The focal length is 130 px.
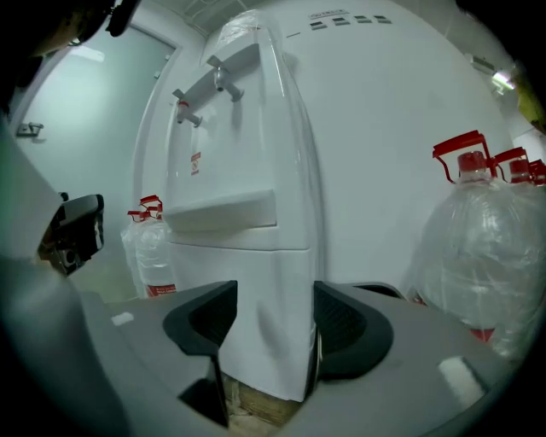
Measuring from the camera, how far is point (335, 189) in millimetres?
214

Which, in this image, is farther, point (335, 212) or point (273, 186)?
point (335, 212)

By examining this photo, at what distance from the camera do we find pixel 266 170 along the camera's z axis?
6.02 inches

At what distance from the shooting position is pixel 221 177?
0.190 metres

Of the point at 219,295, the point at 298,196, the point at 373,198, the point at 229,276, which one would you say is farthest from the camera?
the point at 373,198

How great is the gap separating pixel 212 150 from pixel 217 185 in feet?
0.222

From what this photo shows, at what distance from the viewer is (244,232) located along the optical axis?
14.1 cm

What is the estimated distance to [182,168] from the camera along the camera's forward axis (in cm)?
23.8

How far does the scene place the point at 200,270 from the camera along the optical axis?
186 millimetres

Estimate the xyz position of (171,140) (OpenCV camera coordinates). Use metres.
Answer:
(-0.233, -0.176, 0.226)

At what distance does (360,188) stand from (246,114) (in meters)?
0.223

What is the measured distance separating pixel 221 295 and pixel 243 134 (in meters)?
0.198

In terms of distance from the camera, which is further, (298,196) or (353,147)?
(353,147)

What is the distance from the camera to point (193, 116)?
0.206 m

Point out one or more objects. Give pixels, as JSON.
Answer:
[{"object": "bottle", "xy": [486, 255]}]

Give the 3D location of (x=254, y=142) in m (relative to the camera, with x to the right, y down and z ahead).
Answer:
(-0.025, -0.100, 0.161)

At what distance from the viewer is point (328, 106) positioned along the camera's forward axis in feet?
0.707

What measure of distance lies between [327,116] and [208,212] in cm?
28.9
